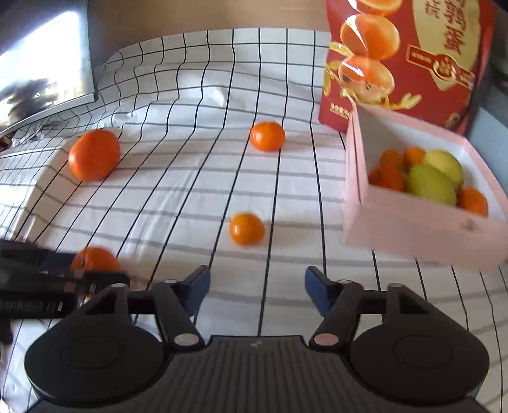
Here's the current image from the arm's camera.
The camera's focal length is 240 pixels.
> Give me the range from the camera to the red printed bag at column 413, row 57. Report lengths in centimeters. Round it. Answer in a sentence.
Along the camera's viewing axis, the red printed bag at column 413, row 57 is 21 cm out.
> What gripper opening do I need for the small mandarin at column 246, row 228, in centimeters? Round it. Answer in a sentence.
Edge to edge, the small mandarin at column 246, row 228 spans 3 cm.
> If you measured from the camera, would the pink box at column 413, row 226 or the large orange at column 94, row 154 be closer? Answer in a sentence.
Weighing the pink box at column 413, row 226 against the large orange at column 94, row 154 for camera distance, the nearer is the pink box.
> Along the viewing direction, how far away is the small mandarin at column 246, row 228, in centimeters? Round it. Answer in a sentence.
The small mandarin at column 246, row 228 has a depth from the camera of 19 cm.
